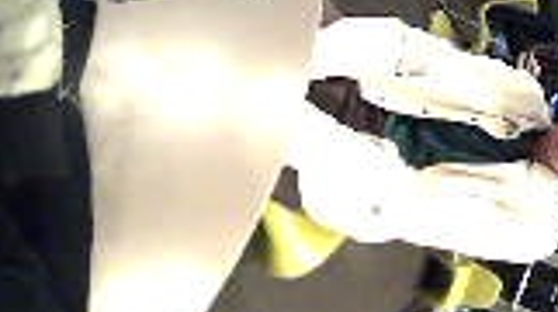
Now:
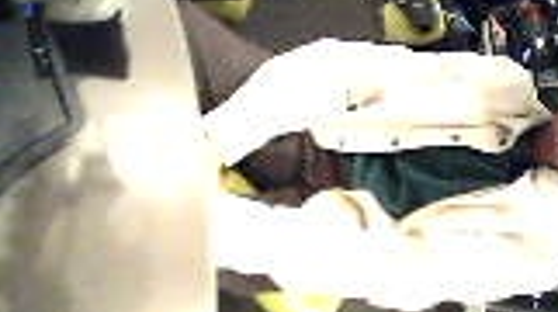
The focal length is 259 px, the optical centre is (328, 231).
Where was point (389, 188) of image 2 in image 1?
[409, 146]
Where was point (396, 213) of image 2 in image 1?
[412, 164]
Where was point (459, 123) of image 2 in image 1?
[478, 109]
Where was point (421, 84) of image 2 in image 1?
[455, 71]
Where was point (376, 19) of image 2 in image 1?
[427, 21]
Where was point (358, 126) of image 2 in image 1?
[398, 90]
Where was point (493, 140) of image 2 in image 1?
[502, 130]
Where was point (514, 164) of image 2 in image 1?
[514, 151]
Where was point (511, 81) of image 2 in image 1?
[527, 89]
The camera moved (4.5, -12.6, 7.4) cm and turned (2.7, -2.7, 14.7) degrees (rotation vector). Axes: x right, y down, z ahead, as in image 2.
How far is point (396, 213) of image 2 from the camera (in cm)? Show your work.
In image 1: (412, 164)
Lens distortion: small
With the camera's turn undone = (412, 164) rotated by (-2.7, 2.7, -14.7) degrees = (406, 155)
Parallax in y = 155 - 213 = -58 px
Pixels from centre = 155 - 231 = -76 px
Depth = (focal length * move down - pixels from centre * move ahead) / parallax = (259 * (-12.6) - (-76) * 7.4) / (-58) = (-3263.4 - (-562.4)) / (-58) = -2701 / (-58) = 46.6 cm
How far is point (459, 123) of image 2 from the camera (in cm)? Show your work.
In image 1: (478, 109)
Lens distortion: too large to triangulate
Depth ~ 38.7 cm
